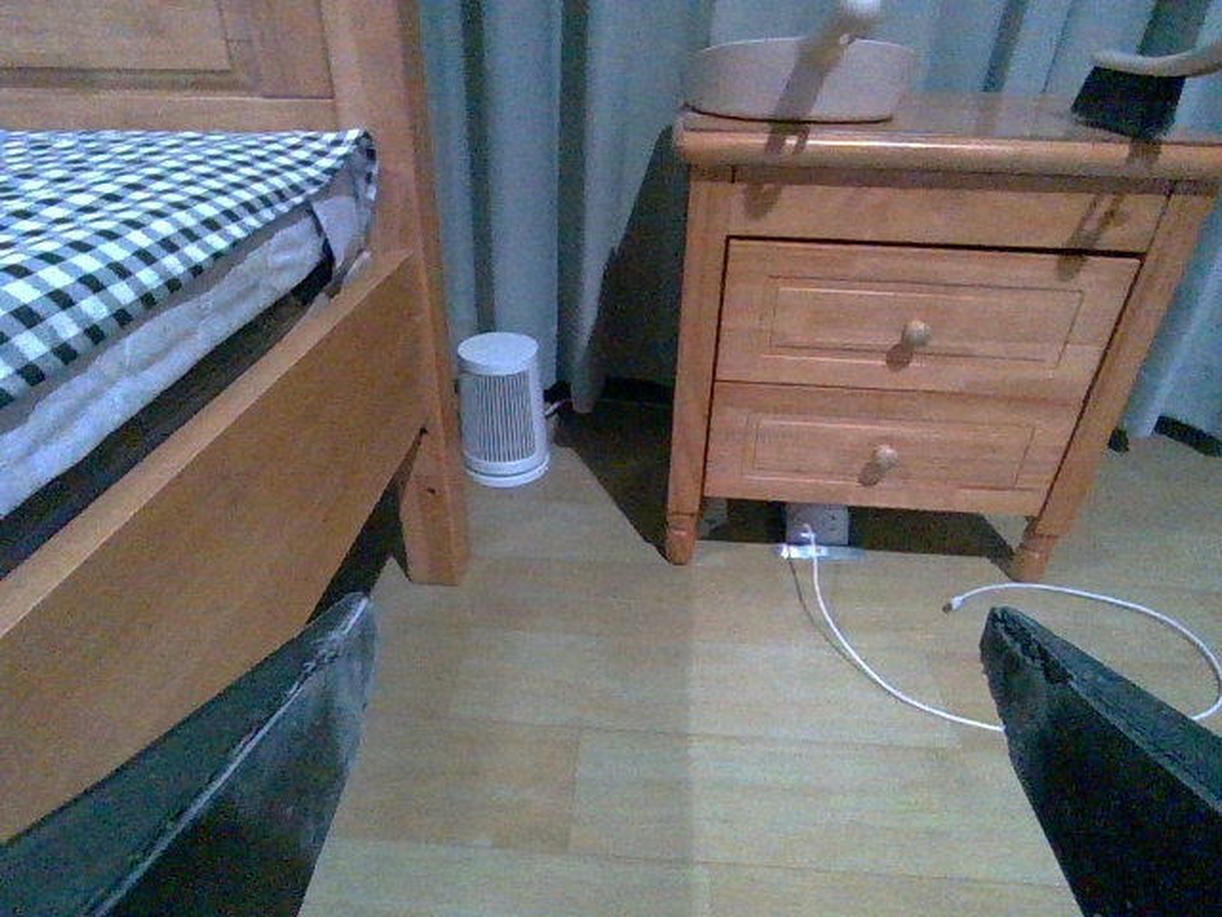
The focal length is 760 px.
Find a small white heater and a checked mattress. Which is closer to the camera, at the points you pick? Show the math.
Small white heater: pixel (501, 407), depth ≈ 105.3 cm
Checked mattress: pixel (136, 230), depth ≈ 36.9 cm
Comparison: 36.9 < 105.3
Closer: checked mattress
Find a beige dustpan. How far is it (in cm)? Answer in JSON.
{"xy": [800, 75], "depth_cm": 66.5}
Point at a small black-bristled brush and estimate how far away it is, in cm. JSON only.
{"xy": [1146, 86], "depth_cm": 66.6}
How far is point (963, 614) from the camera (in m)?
0.869
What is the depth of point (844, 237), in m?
0.731
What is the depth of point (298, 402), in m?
0.468
